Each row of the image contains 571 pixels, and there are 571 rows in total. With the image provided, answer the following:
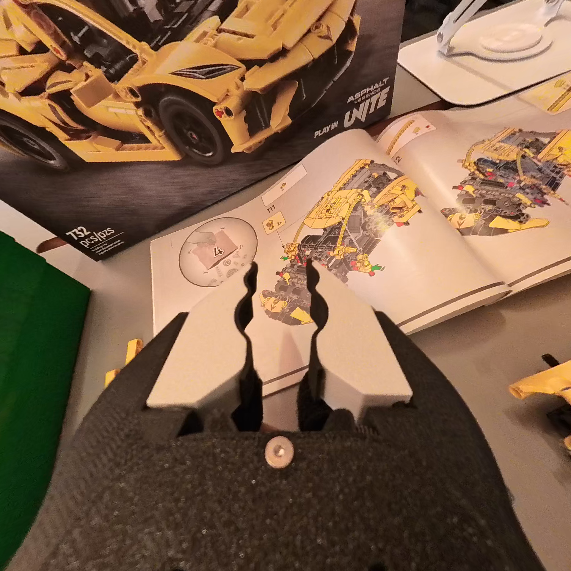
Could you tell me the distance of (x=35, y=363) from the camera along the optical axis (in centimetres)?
18.6

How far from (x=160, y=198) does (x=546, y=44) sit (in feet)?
1.55

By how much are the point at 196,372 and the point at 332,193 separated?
0.626ft

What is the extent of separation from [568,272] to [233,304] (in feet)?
0.72

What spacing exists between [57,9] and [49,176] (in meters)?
0.11

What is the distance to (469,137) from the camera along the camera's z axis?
0.22 meters

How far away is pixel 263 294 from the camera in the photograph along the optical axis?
21.3cm

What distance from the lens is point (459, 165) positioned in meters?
0.20

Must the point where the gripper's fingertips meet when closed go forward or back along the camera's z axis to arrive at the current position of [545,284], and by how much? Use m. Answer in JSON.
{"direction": "forward", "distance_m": 0.022}

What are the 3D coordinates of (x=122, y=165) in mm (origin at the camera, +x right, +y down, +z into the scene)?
(-144, -106, 211)

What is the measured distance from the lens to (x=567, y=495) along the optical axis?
128 mm

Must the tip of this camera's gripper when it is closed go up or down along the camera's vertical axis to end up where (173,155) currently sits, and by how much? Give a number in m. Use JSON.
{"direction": "up", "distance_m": 0.106}

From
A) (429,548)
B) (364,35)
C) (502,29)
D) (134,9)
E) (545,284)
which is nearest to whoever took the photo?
(429,548)

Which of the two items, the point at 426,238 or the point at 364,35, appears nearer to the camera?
the point at 426,238

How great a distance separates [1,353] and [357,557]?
0.800ft

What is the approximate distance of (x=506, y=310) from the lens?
0.17 meters

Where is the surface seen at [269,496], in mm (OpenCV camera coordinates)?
(-3, 38, 44)

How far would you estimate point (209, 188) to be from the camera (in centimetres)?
26.1

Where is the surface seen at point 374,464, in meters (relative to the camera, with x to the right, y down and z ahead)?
(0.018, 0.036, 0.048)

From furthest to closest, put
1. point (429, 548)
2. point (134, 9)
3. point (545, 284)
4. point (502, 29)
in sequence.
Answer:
point (502, 29) > point (545, 284) > point (134, 9) > point (429, 548)

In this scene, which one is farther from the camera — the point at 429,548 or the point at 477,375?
the point at 477,375

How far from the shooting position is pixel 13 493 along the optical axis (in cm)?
15.6

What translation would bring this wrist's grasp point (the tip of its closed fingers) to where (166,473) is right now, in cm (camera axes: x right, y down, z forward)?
(-2.3, 5.1, -10.6)

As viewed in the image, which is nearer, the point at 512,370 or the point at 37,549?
the point at 37,549

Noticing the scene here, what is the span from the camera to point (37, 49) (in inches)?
5.81

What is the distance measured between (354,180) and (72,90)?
8.49 inches

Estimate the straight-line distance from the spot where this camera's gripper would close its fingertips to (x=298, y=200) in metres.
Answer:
0.11
